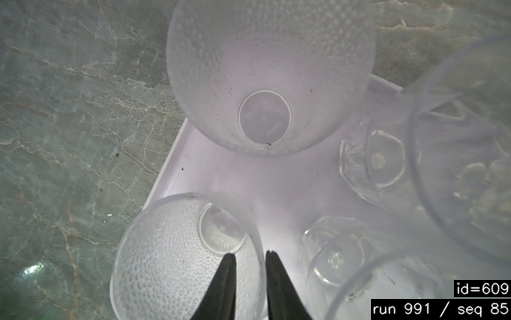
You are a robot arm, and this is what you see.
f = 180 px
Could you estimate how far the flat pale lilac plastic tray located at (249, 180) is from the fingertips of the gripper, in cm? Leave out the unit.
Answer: 7.5
